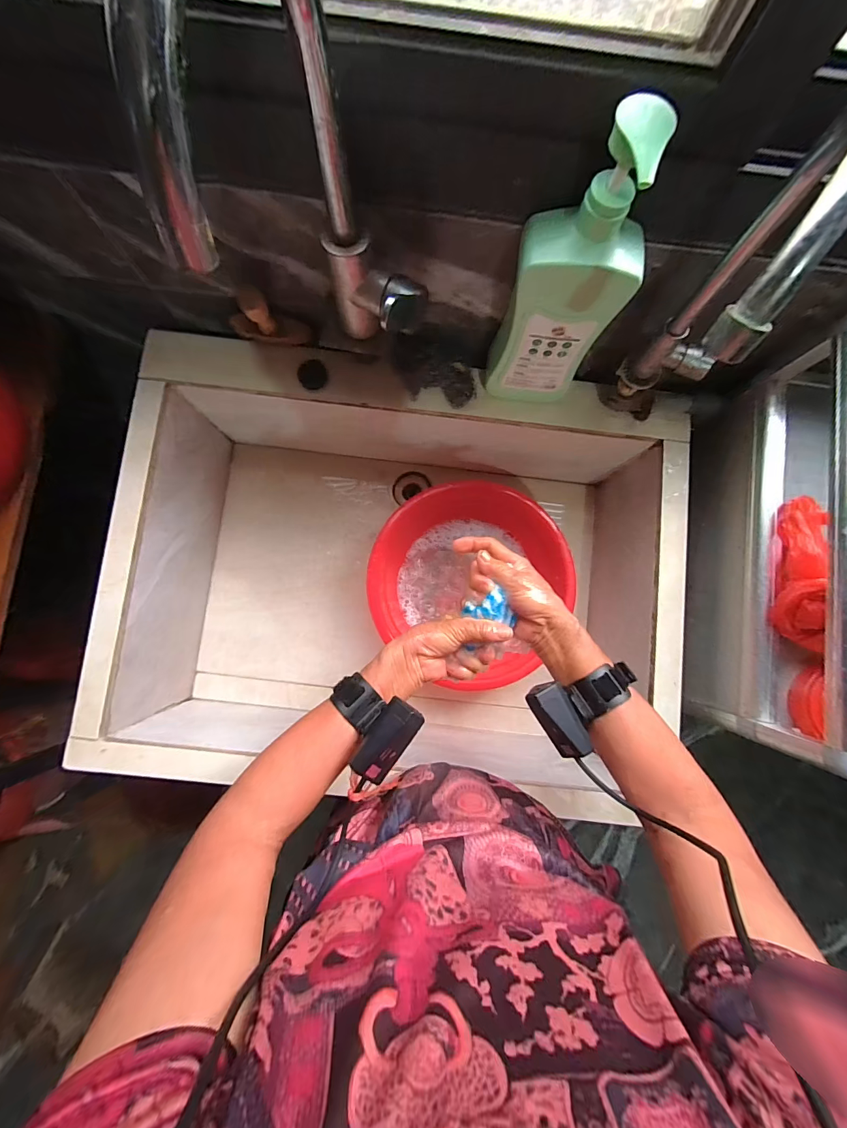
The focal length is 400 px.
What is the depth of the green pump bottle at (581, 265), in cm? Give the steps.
Edges: (628, 95), (543, 400)
True size ≈ 30.8 cm
Size in the image = √((628 - 543)² + (400 - 95)²) = 317 px
Depth = focal length · true size / size in the image = 400 · 30.8 / 317 = 38.9 cm
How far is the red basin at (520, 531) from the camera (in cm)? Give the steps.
Edges: (365, 586), (577, 586)
True size ≈ 33.8 cm
Size in the image = 577 - 365 = 212 px
Depth = focal length · true size / size in the image = 400 · 33.8 / 212 = 63.8 cm
